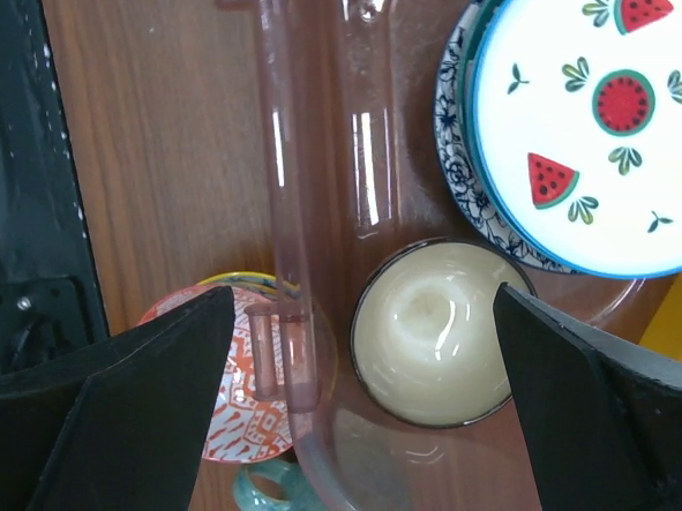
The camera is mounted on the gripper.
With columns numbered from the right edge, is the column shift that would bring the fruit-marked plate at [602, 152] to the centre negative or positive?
Positive.
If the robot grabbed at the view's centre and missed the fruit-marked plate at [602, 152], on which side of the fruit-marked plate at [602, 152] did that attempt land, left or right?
Left.
